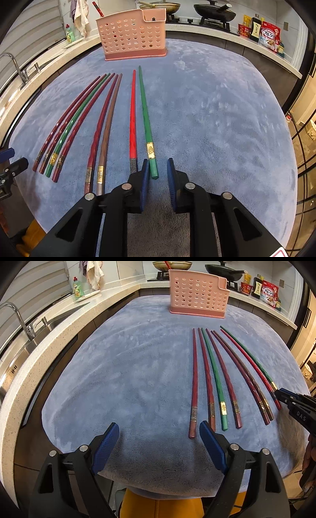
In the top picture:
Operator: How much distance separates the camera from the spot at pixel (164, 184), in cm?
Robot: 11.2 centimetres
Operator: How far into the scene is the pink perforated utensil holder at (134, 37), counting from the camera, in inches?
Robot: 9.4 inches
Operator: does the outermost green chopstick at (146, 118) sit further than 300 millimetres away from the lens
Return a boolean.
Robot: False
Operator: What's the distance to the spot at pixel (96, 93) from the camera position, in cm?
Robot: 19.5 centimetres
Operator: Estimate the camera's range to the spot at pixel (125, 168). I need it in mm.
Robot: 123 millimetres
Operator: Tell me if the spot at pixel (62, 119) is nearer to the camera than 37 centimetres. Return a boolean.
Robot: True
